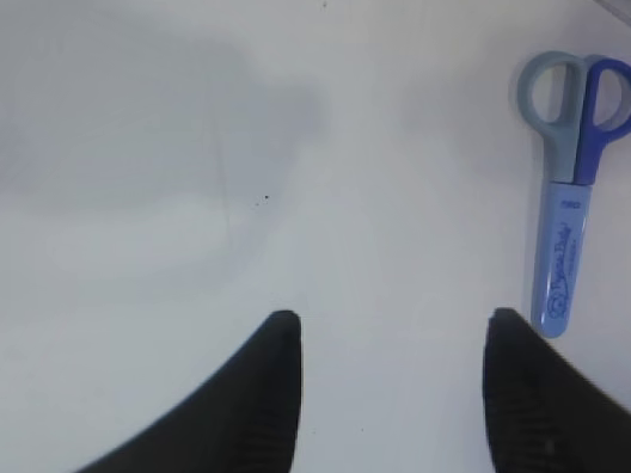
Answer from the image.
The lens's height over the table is 24.3 centimeters.
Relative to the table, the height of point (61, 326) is 0.0 centimeters.
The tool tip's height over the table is 12.8 centimeters.
